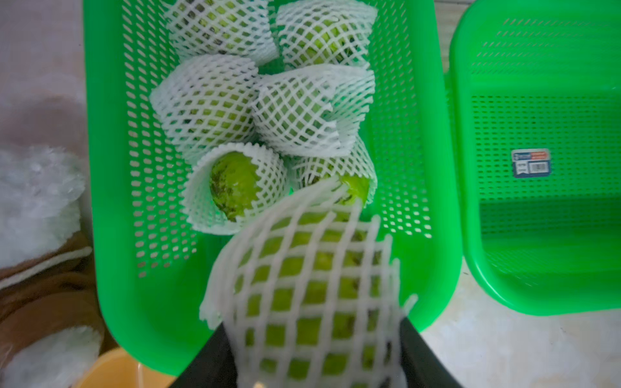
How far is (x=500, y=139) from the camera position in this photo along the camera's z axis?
0.929 feet

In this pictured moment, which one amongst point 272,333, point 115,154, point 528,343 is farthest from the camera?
point 528,343

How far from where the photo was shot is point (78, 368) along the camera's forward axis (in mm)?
155

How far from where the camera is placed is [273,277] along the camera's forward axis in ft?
0.21

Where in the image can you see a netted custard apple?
[309, 295]

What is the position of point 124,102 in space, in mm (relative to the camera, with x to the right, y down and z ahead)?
(-143, -63, 165)

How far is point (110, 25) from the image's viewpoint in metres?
0.16

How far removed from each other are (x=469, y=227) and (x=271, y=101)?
19.0cm

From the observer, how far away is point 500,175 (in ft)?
0.93

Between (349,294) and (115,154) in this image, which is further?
(115,154)

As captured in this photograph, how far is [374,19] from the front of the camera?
209 mm

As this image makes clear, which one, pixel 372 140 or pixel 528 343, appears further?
pixel 528 343

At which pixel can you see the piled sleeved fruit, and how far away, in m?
(235, 188), 0.179 m

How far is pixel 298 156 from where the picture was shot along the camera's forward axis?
0.672ft

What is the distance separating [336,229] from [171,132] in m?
0.17

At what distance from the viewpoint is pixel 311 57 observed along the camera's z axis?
0.667 feet

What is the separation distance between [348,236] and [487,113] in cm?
32.0

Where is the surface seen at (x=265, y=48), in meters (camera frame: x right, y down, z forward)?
(-0.047, -0.129, 0.210)

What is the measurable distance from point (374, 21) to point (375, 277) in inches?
9.91
